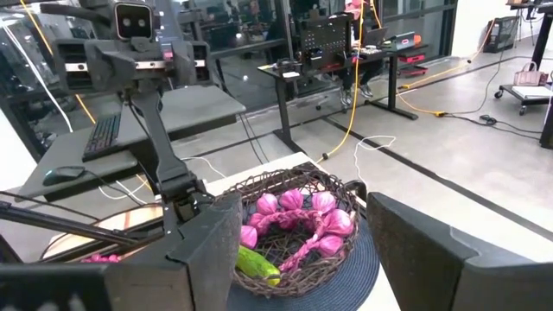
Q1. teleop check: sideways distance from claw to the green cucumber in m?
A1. left: 0.055 meters

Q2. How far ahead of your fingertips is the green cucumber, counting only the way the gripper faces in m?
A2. 0.284 meters

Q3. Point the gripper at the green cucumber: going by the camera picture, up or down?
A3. down

